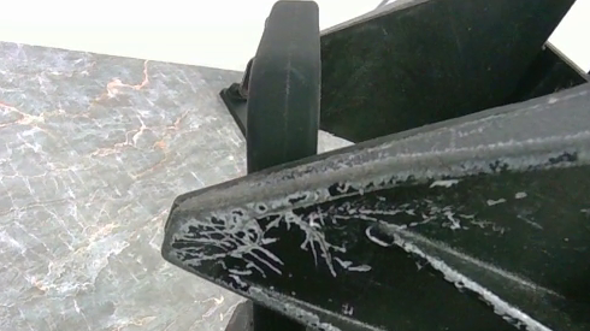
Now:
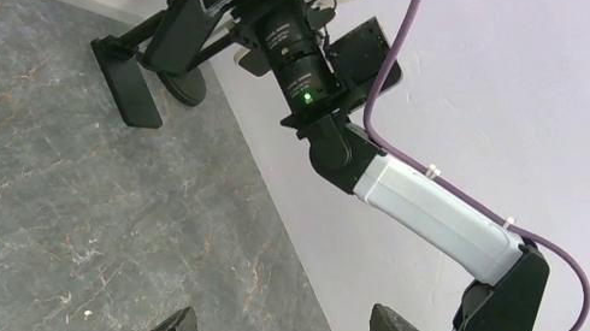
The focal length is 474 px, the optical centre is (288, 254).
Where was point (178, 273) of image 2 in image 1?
hidden
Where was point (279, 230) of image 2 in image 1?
hidden
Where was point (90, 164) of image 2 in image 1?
hidden
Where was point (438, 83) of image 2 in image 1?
hidden
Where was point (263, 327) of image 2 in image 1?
hidden
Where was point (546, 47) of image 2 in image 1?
out of view
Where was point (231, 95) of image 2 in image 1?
hidden
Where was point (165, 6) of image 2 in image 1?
hidden
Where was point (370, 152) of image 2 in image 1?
moved
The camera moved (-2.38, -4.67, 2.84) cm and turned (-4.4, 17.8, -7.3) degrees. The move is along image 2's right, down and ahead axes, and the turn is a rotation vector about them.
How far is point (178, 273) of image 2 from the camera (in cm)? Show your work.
Match in image 1: hidden, so can't triangulate
Depth by eye ~ 56.4 cm
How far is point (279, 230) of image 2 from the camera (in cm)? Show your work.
Match in image 1: hidden, so can't triangulate
Depth by eye ~ 85.8 cm
